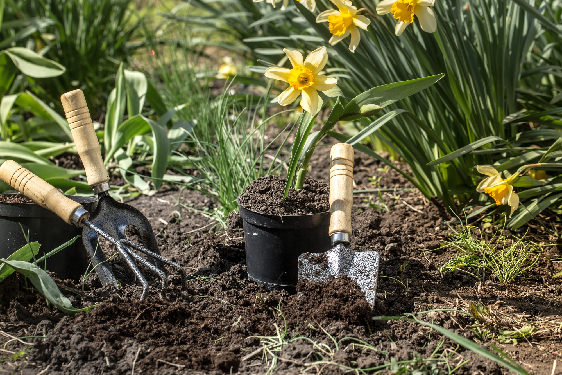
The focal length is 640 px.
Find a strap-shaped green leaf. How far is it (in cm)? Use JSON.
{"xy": [390, 93], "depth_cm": 77.2}
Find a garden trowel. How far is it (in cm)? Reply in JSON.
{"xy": [341, 233], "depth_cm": 75.3}
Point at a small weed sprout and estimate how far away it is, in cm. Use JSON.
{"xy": [489, 254], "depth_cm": 79.8}
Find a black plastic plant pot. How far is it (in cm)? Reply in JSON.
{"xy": [281, 245], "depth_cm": 77.7}
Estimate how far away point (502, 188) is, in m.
0.81
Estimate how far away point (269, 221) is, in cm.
76.6
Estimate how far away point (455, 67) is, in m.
0.88
